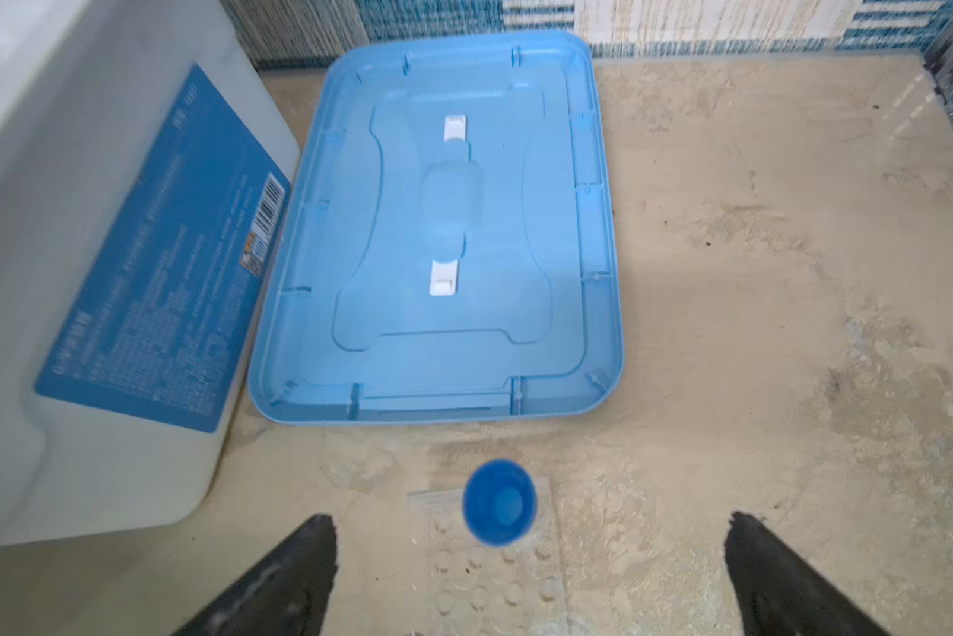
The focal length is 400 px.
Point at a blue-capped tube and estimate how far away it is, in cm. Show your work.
Location: (498, 503)
Endpoints: (462, 505), (537, 500)
Size in pixels = √((537 - 462)² + (505 - 500)²) = 75 px
Physical size ≈ 4.1 cm
Depth = focal length × physical size / size in pixels = 400 × 4.1 / 75 = 21.9 cm
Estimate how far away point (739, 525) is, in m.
0.091
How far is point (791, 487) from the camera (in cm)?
23.2
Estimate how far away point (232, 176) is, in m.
0.260
